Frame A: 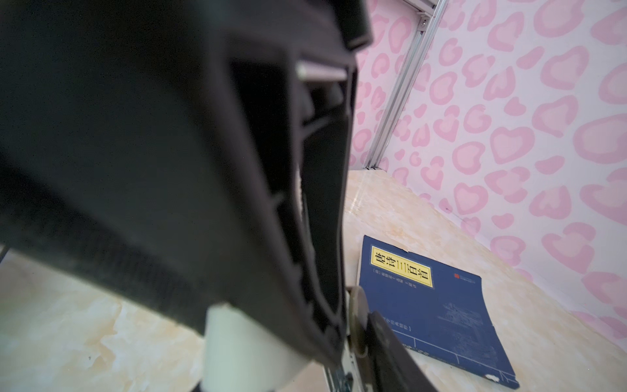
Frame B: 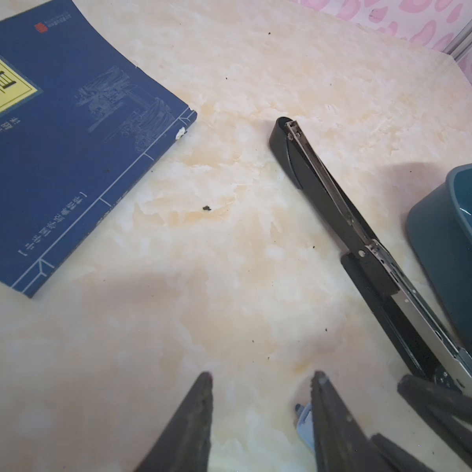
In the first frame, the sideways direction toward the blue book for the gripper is right.
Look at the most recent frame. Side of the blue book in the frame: left.
